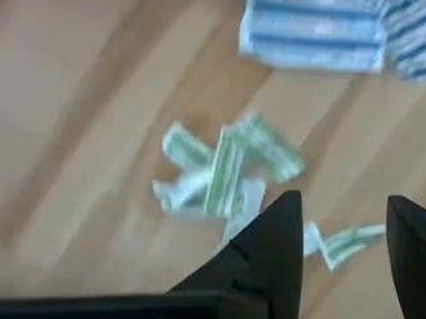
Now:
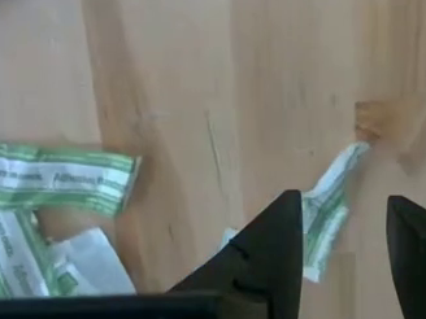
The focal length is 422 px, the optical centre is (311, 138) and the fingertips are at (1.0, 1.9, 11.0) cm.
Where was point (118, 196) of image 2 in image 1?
[286, 178]
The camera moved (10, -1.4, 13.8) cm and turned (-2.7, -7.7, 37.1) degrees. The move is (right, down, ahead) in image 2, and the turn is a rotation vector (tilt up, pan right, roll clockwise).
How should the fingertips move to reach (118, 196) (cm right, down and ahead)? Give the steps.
Match in image 1: (286, 178)
Lens distortion: small
Without the rotation = (286, 178) rotated by (2.7, 7.7, -37.1) degrees = (362, 149)
Parallax in x = 362 − 118 = 244 px
Pixels from centre = 362 − 311 = 51 px
Depth = (focal length × move right − pixels from centre × move ahead) ÷ parallax = (422 × 10 − 51 × 13.8) ÷ 244 = (4220 − 703.8) ÷ 244 = 3516.2 ÷ 244 = 14.4 cm
Right of the camera = (x − centre x) × depth ÷ focal length = (118 − 311) × 14.4 ÷ 422 = -6.6 cm
Down from the camera = (y − centre y) × depth ÷ focal length = (196 − 138) × 14.4 ÷ 422 = 2.0 cm
From the fingertips = (right, down, depth) − fingertips = (-6.6, 2.0, 14.4) − (1.0, 1.9, 11.0) = (-7.6, 0.1, 3.4) cm
Would the fingertips close on that exact spot? no
